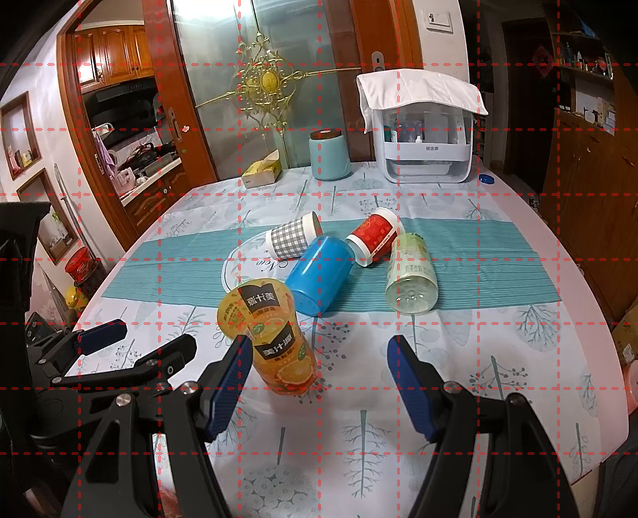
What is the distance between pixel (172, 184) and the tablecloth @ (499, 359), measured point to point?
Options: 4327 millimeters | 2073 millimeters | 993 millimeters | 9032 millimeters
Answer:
2073 millimeters
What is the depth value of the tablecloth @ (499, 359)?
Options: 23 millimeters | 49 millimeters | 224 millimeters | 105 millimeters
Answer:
224 millimeters
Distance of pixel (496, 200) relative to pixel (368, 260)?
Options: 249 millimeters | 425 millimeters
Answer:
425 millimeters
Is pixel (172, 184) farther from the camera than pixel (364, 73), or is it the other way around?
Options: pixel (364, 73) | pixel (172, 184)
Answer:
pixel (172, 184)
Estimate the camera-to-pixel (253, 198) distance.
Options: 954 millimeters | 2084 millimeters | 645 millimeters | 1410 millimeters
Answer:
645 millimeters
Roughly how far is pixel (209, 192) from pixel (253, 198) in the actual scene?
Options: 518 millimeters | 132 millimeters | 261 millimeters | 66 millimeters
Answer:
261 millimeters
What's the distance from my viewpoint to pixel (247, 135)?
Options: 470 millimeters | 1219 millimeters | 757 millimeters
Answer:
757 millimeters
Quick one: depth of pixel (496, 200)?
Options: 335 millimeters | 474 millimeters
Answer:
474 millimeters
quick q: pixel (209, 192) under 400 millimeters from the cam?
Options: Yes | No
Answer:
No
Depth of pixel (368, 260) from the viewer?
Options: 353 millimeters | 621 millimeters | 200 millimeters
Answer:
353 millimeters
